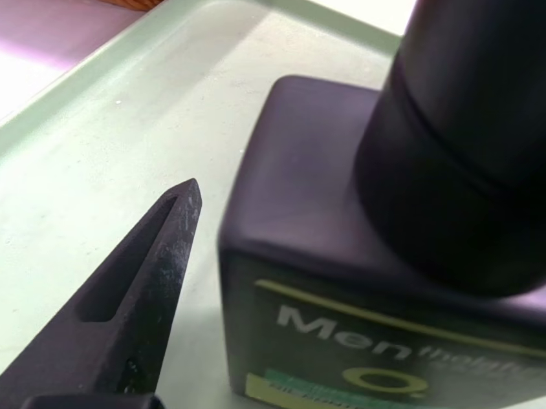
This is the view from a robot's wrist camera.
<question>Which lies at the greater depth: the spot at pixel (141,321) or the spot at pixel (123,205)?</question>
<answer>the spot at pixel (123,205)</answer>
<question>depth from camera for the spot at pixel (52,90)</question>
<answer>about 19.1 centimetres</answer>
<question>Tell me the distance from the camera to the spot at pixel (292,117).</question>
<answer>about 6.1 centimetres</answer>
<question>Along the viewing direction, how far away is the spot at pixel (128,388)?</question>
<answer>about 7.6 centimetres</answer>
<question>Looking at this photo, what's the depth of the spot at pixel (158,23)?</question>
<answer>about 23.1 centimetres</answer>
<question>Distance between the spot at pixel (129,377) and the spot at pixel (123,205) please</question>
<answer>about 10.3 centimetres</answer>
